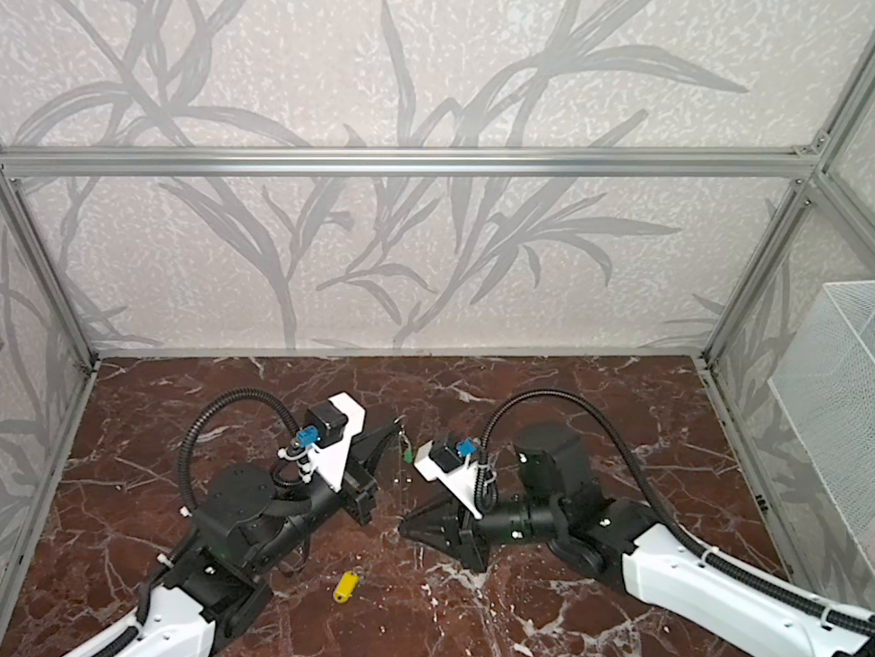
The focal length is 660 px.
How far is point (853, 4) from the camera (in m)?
0.828
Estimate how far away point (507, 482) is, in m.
0.699
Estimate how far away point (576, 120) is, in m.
0.947
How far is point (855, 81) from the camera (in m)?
0.878
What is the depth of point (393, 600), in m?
0.933
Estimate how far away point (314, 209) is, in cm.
105.0
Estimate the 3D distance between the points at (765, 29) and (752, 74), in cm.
5.7
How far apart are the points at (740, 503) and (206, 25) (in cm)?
103.8
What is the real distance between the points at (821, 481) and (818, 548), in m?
0.253
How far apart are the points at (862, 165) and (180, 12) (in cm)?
94.1
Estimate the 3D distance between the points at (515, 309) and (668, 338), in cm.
31.6
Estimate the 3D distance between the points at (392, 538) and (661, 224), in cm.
67.3
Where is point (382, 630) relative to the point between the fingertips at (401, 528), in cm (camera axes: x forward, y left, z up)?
13.8, 2.0, -16.5
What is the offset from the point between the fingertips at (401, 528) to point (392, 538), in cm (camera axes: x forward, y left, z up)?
22.8, 0.3, -5.6
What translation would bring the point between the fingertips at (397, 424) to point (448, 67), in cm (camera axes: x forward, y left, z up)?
18.8, -7.6, 47.6
